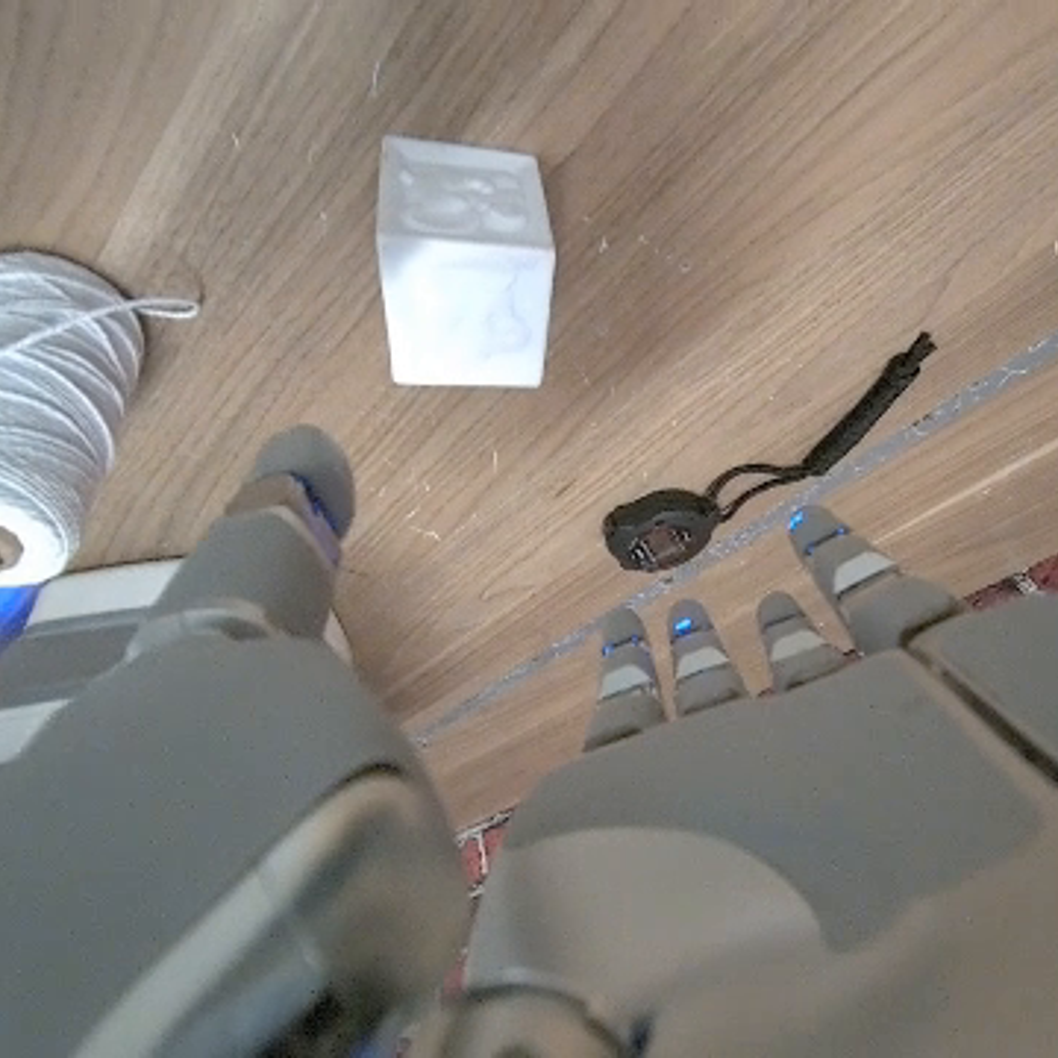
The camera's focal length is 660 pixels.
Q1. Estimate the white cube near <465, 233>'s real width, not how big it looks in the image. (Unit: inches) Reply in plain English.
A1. To fit around the white cube near <465, 233>, the fingers should spread 2.0in.

